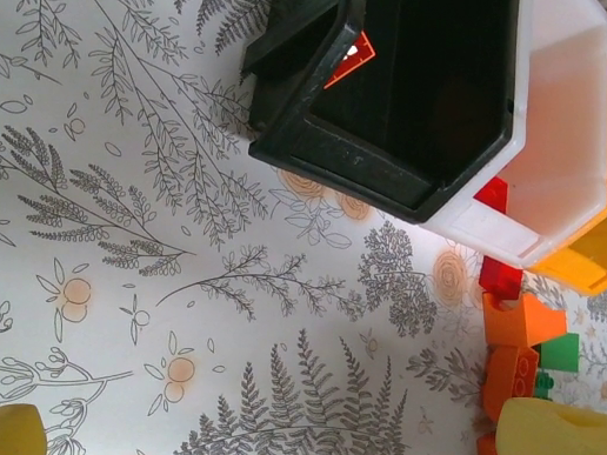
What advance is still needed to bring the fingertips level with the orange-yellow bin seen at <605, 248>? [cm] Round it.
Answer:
28
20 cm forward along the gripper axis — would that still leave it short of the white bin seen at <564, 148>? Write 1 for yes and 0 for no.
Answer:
1
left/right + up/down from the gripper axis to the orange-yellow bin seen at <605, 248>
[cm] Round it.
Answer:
29 to the right / 9 down
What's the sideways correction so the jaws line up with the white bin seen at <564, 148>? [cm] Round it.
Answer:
21 to the right
